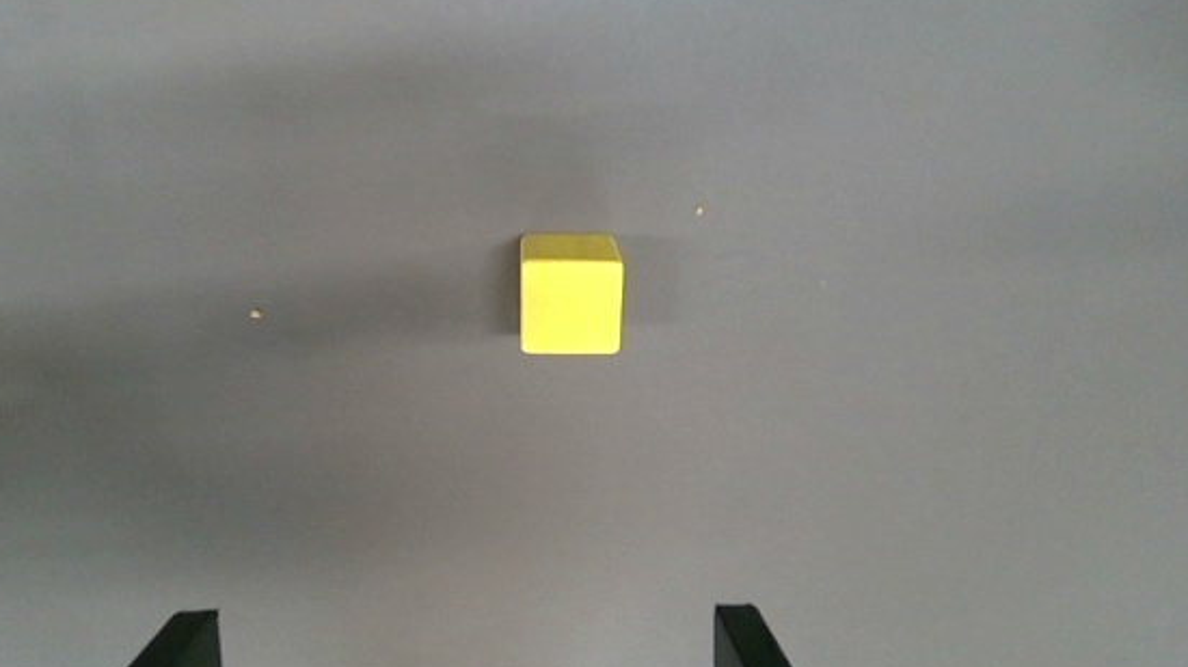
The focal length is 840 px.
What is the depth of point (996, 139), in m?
0.428
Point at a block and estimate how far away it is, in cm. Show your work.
Pixel: (571, 294)
Endpoints: (571, 234), (571, 355)
Apparent size = 355 - 234 = 121 px
Physical size ≈ 6.4 cm
Depth = focal length × physical size / apparent size = 840 × 6.4 / 121 = 44.4 cm
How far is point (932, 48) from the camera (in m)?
0.412
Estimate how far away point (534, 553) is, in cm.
52.3
